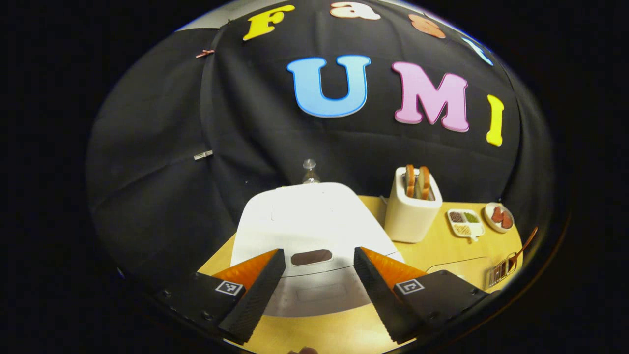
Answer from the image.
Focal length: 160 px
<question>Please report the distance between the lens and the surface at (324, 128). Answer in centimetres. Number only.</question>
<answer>58.4</answer>
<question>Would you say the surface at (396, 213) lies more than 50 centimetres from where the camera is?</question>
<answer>No</answer>
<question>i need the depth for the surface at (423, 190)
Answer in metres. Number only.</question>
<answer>0.327</answer>
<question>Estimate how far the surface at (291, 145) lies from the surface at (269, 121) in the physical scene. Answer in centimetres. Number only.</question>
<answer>15.4</answer>
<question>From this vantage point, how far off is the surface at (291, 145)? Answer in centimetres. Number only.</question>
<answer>63.7</answer>
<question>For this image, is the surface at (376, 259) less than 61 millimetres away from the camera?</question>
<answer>No</answer>
